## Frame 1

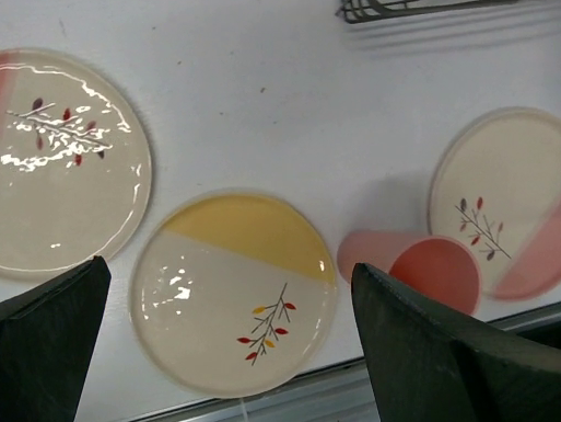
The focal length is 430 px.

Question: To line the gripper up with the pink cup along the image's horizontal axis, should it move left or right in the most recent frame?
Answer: right

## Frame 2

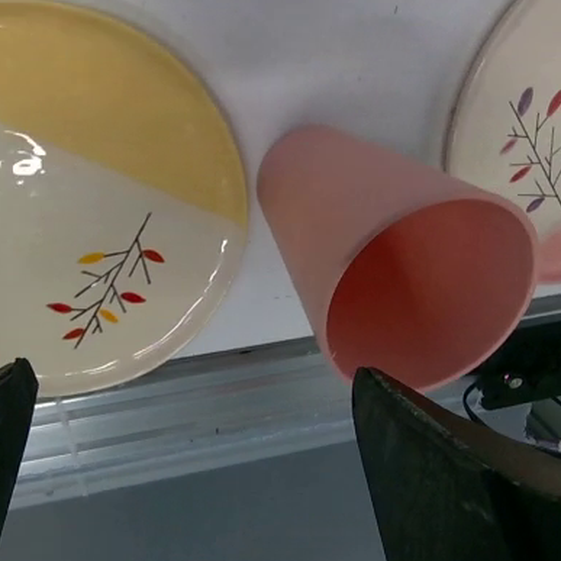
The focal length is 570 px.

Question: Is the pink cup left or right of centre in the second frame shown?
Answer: right

